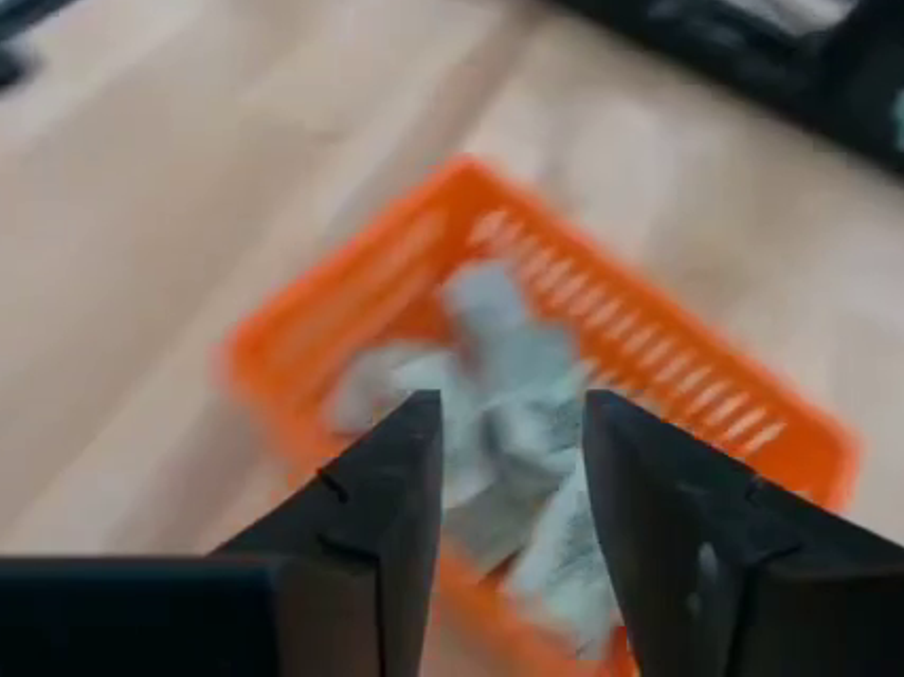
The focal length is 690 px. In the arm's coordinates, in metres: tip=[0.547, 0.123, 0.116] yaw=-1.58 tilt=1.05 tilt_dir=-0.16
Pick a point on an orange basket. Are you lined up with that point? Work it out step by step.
Orange basket: pixel (363, 303)
Going straight down, the gripper lands at: (385, 604)
Offset right in the image ≈ -0.018 m
Offset up in the image ≈ 0.075 m
Image right, in the arm's axes = (cos(yaw), sin(yaw)) = (cos(-1.58), sin(-1.58)) = (-0.009, -1.000)
Image up, in the arm's axes = (-sin(yaw), cos(yaw)) = (1.000, -0.009)
Move = offset right × image right + offset up × image up = -0.018 × (-0.009, -1.000) + 0.075 × (1.000, -0.009) = (0.075, 0.017) m
Target = tip + move = (0.547, 0.123) + (0.075, 0.017) = (0.622, 0.140) m
Length of the move = √(0.075² + 0.017²) = 0.077 m
Lined up (within 0.02 m)? 0.077 ≥ 0.02, so no
